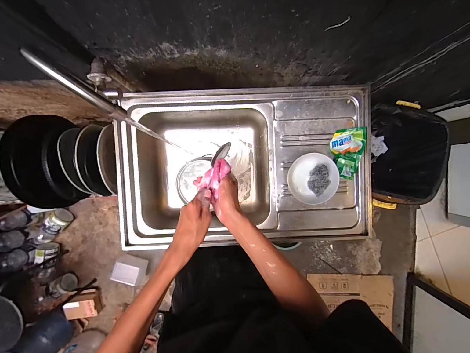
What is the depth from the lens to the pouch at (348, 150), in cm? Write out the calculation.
Opposite edges: (361, 127), (344, 178)
Real span parallel to the image plane ≈ 16.7 cm
Apparent span = √((361 - 344)² + (178 - 127)²) = 54 px
Focal length ≈ 210 px
Depth = focal length × real span / apparent span = 210 × 16.7 / 54 = 64.9 cm
